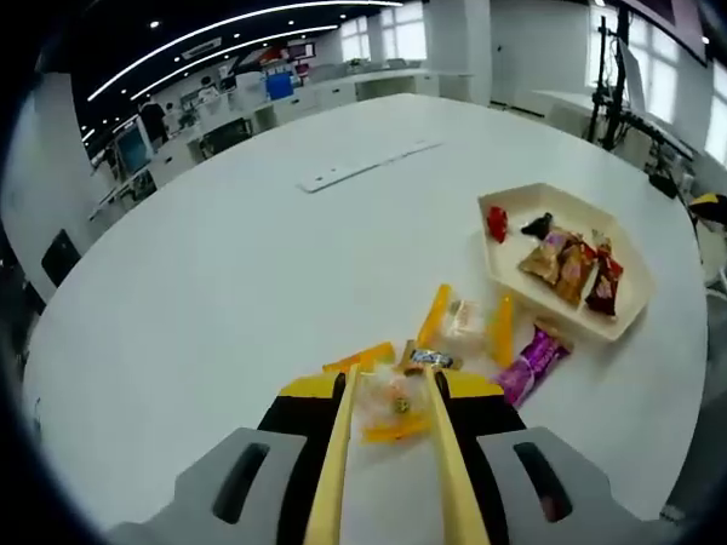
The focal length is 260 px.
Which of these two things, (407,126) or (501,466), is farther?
(407,126)

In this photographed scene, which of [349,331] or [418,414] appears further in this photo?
[349,331]

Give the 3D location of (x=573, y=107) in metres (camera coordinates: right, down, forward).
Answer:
(1.533, -1.238, 1.104)

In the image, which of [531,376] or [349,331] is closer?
[531,376]

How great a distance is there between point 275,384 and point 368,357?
0.079 metres

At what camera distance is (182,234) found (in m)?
0.376

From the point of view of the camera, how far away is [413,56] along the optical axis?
3667mm

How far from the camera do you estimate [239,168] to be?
0.538 m

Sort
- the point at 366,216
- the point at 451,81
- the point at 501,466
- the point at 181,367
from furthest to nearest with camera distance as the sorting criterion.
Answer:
1. the point at 451,81
2. the point at 366,216
3. the point at 181,367
4. the point at 501,466

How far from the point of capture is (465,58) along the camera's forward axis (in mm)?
2613

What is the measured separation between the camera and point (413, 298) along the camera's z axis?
214 millimetres

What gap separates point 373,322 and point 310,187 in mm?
266

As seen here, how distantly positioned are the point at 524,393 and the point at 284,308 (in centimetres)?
20.8

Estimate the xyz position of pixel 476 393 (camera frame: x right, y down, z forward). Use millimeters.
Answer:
(40, 44, 79)

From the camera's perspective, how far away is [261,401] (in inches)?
6.70

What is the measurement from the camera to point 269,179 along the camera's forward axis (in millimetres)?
443

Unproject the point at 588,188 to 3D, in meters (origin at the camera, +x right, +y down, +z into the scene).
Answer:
(0.381, -0.143, 0.293)

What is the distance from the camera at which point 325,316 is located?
0.217m

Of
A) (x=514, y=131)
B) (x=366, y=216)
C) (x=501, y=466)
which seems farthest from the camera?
(x=514, y=131)

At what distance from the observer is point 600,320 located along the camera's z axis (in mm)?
147

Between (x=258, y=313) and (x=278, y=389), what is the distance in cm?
8.2

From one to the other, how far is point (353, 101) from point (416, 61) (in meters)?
3.132

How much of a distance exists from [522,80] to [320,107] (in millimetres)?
3595
